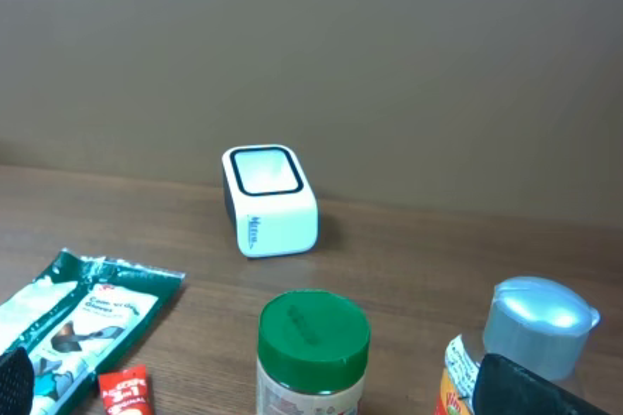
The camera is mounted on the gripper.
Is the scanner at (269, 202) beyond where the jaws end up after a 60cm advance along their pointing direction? No.
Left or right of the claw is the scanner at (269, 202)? Right.
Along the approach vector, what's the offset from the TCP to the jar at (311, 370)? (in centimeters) 11.6cm.
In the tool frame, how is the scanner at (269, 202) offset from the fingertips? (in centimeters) Right 1.3cm; down 12.7cm; forward 37.5cm.
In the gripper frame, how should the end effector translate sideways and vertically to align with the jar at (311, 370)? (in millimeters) Right 30mm; down 111mm.
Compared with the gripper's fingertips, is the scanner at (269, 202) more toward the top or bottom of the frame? Top.
